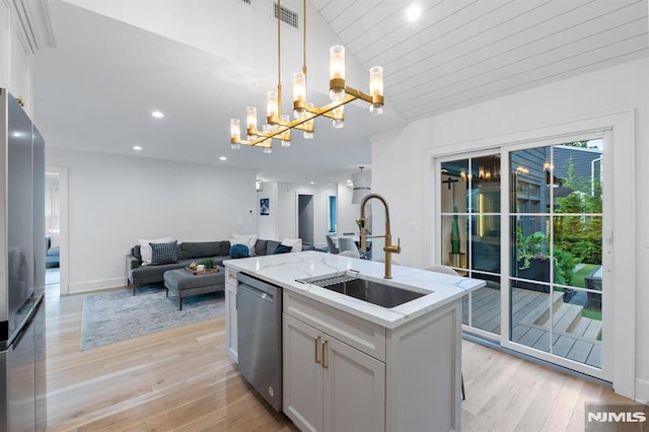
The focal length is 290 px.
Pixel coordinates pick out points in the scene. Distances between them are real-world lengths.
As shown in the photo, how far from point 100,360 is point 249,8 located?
3336 millimetres

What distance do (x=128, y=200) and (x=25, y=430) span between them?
519 cm

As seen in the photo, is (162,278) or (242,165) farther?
(242,165)

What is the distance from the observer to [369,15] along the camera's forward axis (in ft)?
8.05

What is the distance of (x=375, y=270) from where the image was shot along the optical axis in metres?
2.12

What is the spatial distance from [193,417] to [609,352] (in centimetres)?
309

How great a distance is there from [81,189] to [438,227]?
19.6ft

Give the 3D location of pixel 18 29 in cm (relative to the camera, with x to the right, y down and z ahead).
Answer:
(-167, -102, 157)

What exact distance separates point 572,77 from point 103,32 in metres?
3.39

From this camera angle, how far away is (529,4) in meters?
1.99

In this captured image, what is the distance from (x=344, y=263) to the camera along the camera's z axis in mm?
2383

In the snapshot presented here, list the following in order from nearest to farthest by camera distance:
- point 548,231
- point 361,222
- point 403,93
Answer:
point 361,222 < point 548,231 < point 403,93

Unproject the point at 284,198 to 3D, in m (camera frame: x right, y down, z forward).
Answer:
(-1.41, -0.63, 10.15)

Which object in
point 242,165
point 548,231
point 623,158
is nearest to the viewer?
point 623,158

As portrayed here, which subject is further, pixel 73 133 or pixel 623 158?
pixel 73 133

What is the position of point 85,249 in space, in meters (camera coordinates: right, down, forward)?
(-4.30, 0.61, 5.18)

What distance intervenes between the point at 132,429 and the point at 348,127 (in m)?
3.42

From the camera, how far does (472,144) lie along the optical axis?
9.69 ft

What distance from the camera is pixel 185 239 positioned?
6336mm

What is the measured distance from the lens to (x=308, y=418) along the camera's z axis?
1.63m

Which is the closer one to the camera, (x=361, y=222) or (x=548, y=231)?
(x=361, y=222)

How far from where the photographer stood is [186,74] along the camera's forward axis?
230 centimetres

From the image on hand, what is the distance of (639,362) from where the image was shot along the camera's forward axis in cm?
206
